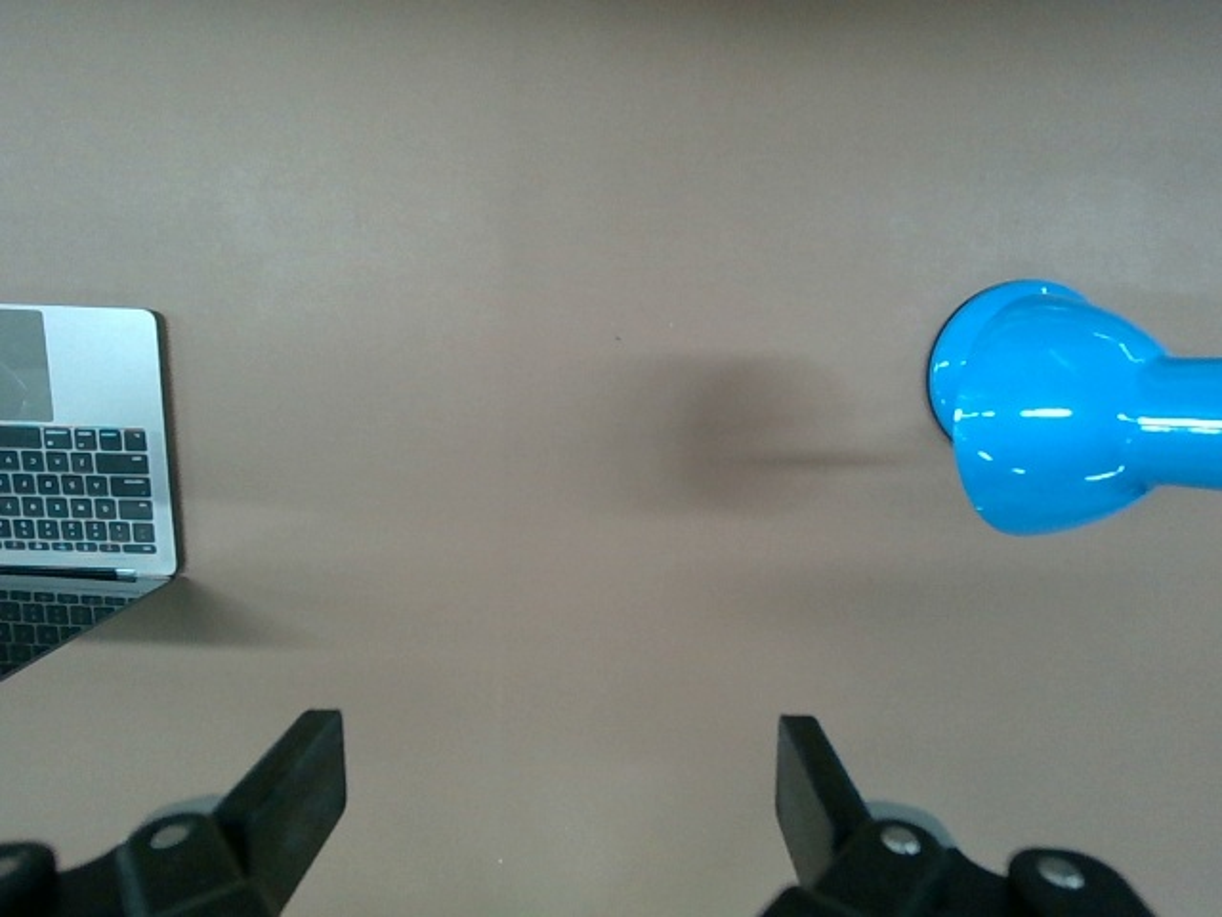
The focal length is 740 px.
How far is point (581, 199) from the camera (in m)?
0.548
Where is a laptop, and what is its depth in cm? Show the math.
Pixel: (86, 482)
Edge pixels: (89, 306), (89, 629)
Size in pixels = 629 - 306 = 323 px
True size ≈ 24.0 cm
Depth = focal length · true size / size in pixels = 740 · 24.0 / 323 = 55.0 cm
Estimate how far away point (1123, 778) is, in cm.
63.7
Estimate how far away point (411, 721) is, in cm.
62.5
